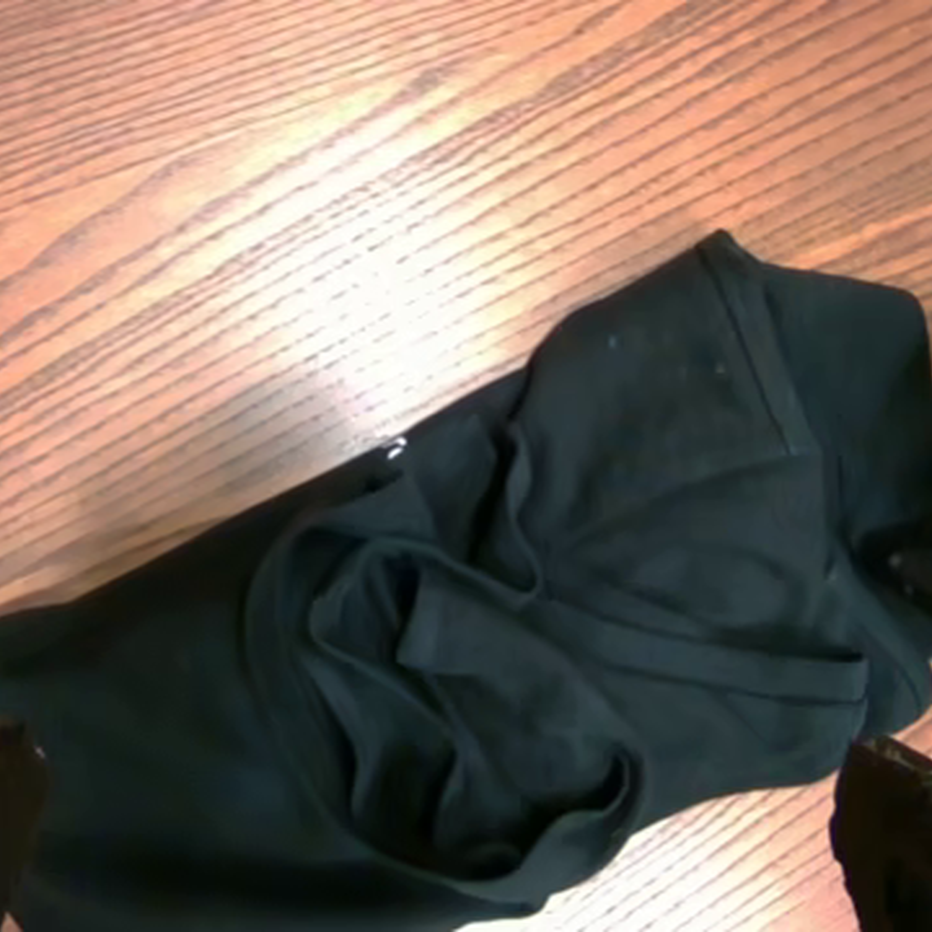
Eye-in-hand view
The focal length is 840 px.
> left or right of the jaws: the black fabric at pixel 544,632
right
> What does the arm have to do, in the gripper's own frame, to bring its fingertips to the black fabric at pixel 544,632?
right by 3.6 centimetres, down by 10.3 centimetres, forward by 16.0 centimetres
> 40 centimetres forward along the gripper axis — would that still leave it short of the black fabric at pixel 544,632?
no
